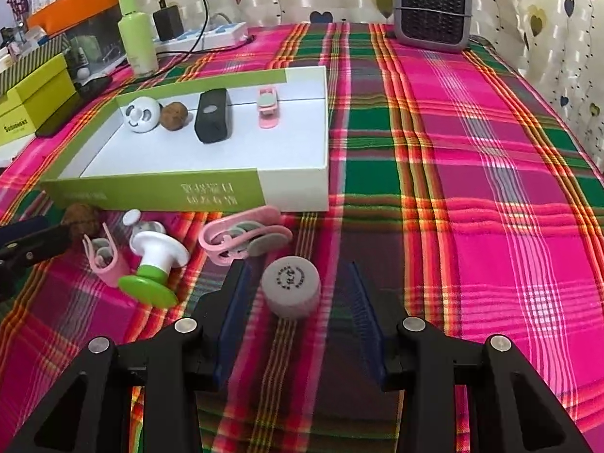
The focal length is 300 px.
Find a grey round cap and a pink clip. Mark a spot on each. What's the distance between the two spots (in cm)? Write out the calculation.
Grey round cap: pixel (291, 288), depth ≈ 12.9 cm
Pink clip: pixel (245, 239), depth ≈ 15.4 cm
Difference across the image ≈ 3.1 cm
Depth difference = 15.4 - 12.9 = 2.5 cm
Total distance = √(difference across the image² + depth difference²) = √(3.1² + 2.5²) = 4.0 cm
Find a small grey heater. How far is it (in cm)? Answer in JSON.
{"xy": [431, 5], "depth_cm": 32.7}
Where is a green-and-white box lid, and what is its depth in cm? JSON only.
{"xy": [163, 198], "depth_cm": 18.3}
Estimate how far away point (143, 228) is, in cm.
16.3
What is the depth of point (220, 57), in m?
0.414
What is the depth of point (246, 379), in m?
0.116
